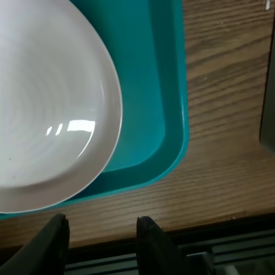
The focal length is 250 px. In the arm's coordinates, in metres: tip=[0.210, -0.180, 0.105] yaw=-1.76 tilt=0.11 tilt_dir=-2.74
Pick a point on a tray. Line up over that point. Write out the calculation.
Tray: at (165, 100)
Going straight down, the gripper lands at: (93, 111)
Error right in the image ≈ 0.055 m
Error up in the image ≈ 0.006 m
Image right, in the arm's axes = (cos(yaw), sin(yaw)) = (cos(-1.76), sin(-1.76)) = (-0.188, -0.982)
Image up, in the arm's axes = (-sin(yaw), cos(yaw)) = (0.982, -0.188)
Move = error right × image right + error up × image up = 0.055 × (-0.188, -0.982) + 0.006 × (0.982, -0.188) = (-0.004, -0.055) m
New position = tip + move = (0.210, -0.180) + (-0.004, -0.055) = (0.206, -0.235) m
Distance to move = √((-0.004)² + (-0.055)²) = 0.055 m
Already lined up (within 0.02 m)? 0.055 ≥ 0.02, so no
